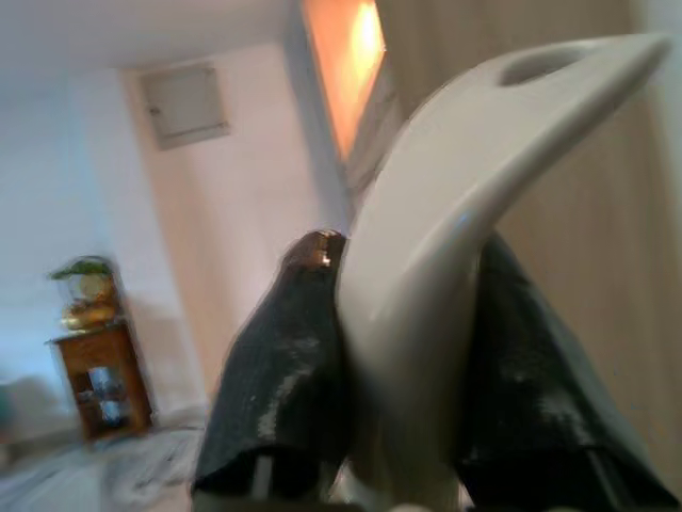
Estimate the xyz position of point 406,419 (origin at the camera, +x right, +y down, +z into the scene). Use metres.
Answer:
(0.010, 0.024, 0.061)

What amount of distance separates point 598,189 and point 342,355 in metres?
0.835

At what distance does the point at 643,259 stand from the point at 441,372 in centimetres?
88.7

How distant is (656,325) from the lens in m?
0.781

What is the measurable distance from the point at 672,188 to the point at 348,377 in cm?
92.1

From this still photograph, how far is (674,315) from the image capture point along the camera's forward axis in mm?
781

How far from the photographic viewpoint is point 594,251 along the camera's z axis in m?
0.762

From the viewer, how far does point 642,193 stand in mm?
755

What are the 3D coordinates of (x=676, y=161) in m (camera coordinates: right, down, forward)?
(0.594, -0.155, 0.754)

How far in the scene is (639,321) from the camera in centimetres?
77.9

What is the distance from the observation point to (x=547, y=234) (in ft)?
2.474

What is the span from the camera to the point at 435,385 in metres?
0.059

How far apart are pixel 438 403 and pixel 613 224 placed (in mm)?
846

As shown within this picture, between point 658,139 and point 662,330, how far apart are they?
0.344 meters

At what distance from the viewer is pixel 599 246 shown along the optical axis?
762 mm

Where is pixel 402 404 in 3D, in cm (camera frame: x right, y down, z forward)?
(0.9, 2.2, 6.0)

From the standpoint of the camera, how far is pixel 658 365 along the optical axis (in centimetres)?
78.9
